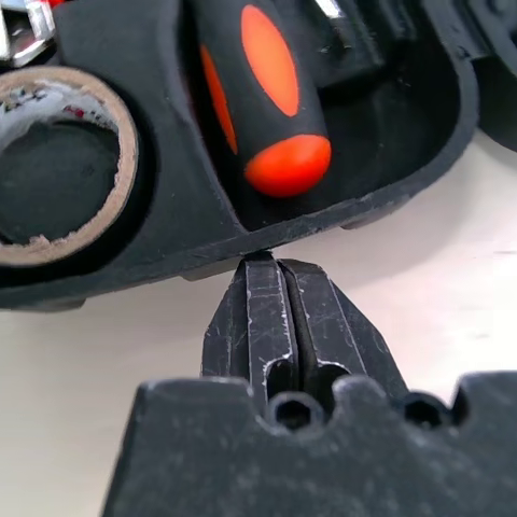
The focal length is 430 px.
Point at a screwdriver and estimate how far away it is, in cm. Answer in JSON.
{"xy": [265, 97], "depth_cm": 10.8}
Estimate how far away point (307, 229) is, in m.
0.093
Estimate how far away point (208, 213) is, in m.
0.106
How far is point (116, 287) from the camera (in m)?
0.096
